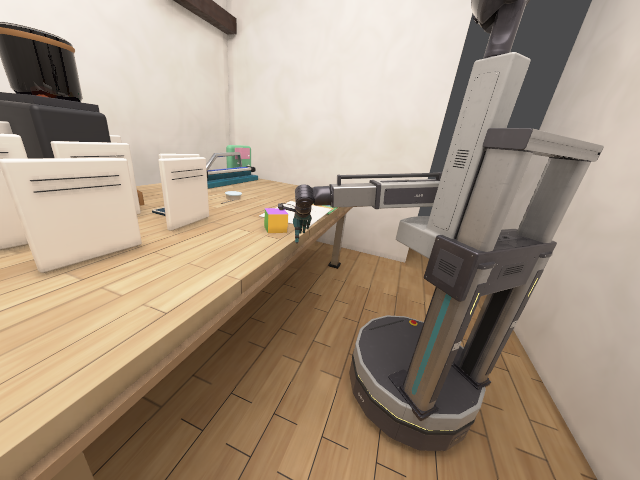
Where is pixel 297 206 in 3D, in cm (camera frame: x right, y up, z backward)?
(-8.7, 12.9, -94.1)

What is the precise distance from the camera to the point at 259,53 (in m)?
2.67

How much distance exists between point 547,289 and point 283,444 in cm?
186.3

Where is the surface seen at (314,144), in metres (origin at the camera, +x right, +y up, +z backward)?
(-0.063, 1.085, -2.778)

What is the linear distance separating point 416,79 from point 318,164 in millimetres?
1237

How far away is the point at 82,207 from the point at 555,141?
53.72 inches

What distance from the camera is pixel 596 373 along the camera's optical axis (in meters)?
1.16

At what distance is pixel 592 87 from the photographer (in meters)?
1.67

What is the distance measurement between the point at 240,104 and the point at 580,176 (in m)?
3.13

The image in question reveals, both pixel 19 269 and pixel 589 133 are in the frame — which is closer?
pixel 19 269

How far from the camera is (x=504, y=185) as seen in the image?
65.0 centimetres

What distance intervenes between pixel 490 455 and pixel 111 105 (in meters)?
3.17

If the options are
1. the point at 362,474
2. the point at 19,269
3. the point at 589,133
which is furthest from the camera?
the point at 589,133

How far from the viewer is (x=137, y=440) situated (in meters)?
0.99

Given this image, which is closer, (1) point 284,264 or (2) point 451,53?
(1) point 284,264

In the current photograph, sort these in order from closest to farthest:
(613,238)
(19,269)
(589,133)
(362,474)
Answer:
1. (19,269)
2. (362,474)
3. (613,238)
4. (589,133)

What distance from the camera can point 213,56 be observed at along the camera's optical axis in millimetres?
2622

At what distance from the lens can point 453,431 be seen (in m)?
1.00

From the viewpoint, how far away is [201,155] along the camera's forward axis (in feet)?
9.08

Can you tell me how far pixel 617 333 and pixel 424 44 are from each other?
2439 millimetres

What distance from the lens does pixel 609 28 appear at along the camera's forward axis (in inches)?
64.75

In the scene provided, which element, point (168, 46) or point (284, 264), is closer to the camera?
point (284, 264)

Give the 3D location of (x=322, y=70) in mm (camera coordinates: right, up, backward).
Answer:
(26, 1740, -2510)
